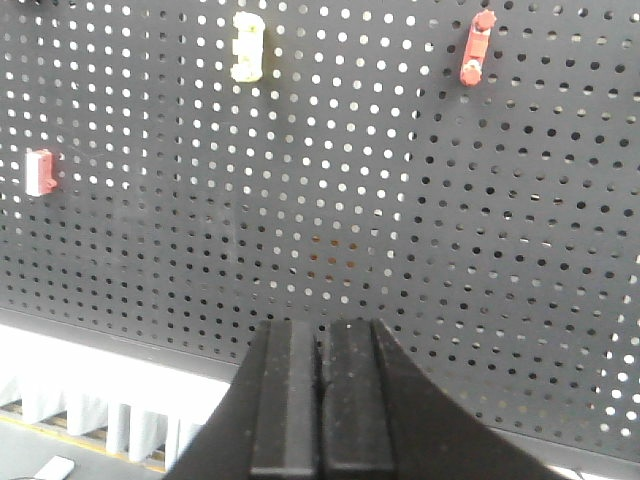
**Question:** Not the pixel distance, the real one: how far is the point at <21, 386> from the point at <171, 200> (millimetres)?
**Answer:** 1461 mm

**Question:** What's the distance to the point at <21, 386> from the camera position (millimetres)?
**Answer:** 1541 mm

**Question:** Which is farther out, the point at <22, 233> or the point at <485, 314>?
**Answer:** The point at <22, 233>

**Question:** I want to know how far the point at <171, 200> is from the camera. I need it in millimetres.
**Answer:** 428 mm

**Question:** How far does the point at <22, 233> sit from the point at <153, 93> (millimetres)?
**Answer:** 197 mm

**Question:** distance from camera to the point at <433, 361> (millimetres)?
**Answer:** 417 mm

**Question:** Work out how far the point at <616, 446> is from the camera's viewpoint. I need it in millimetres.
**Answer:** 400 mm

